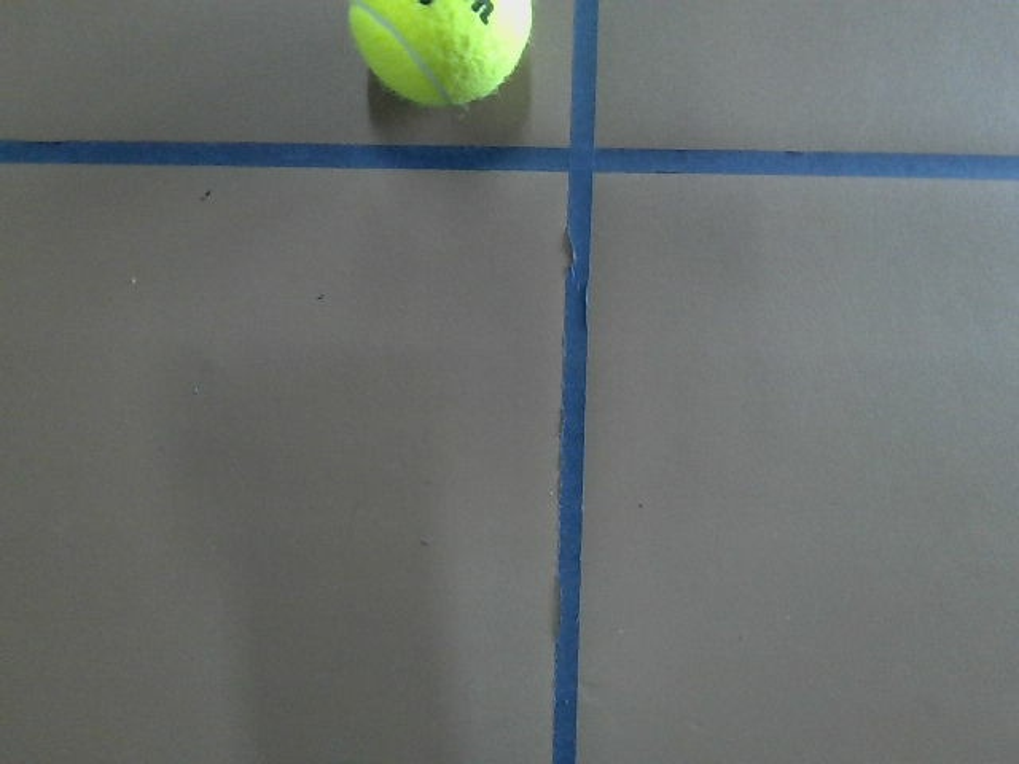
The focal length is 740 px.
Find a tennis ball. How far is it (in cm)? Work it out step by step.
Pixel: (441, 46)
Endpoints: (360, 53), (523, 53)
Apparent size = 523 − 360 = 163 px
Real size ≈ 6.0 cm
Distance from the camera = focal length × real size / apparent size = 740 × 6.0 / 163 = 27.2 cm
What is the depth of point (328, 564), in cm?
32.3
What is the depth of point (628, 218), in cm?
31.2
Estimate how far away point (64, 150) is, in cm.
31.6
